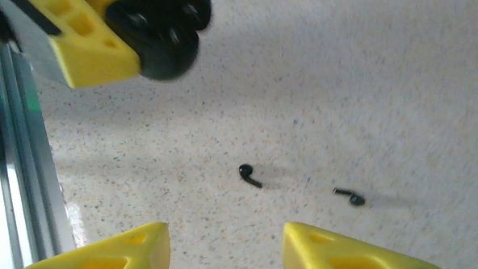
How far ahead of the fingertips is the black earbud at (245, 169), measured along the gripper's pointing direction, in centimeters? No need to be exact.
Around 22cm
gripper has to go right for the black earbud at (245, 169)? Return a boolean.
True
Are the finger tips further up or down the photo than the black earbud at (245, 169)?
Down
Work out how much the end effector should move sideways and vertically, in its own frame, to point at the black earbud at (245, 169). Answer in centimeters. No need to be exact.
3cm to the right; 13cm down
